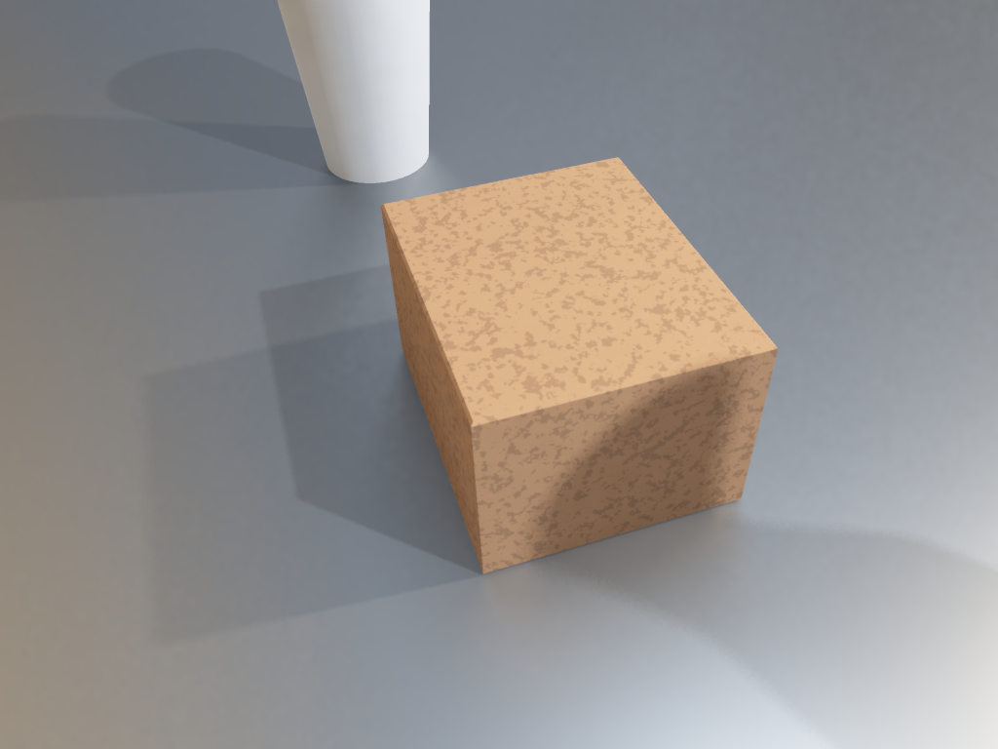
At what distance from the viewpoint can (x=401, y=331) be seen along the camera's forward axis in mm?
301

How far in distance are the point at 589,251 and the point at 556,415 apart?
0.061m

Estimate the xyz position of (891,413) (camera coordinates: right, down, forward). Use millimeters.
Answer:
(126, 12, 282)

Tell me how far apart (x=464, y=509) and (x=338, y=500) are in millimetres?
41

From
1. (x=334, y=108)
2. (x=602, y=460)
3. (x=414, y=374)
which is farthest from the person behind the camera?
(x=334, y=108)

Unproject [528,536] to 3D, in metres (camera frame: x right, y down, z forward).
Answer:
(0.008, 0.044, 0.237)

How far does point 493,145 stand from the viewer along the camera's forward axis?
1.360 ft

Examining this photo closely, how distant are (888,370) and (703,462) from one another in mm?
97

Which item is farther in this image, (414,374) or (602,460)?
(414,374)

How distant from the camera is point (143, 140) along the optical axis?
43.0 cm

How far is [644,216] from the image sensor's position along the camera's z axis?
0.851 ft

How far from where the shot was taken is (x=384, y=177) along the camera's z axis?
39.3 centimetres

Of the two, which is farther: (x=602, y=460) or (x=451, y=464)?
(x=451, y=464)

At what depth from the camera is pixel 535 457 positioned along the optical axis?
0.216 m

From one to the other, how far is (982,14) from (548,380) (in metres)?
0.447

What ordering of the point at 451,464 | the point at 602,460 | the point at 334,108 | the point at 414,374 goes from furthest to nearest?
the point at 334,108 → the point at 414,374 → the point at 451,464 → the point at 602,460

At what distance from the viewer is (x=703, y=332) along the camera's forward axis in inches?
8.71

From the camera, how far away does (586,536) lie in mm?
246

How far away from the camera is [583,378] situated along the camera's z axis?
21.1 centimetres

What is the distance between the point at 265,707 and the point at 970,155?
36.8cm

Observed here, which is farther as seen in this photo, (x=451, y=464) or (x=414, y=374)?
(x=414, y=374)

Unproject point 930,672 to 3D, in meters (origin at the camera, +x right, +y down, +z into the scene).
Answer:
(0.107, 0.074, 0.218)

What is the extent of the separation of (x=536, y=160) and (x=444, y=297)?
0.617 feet
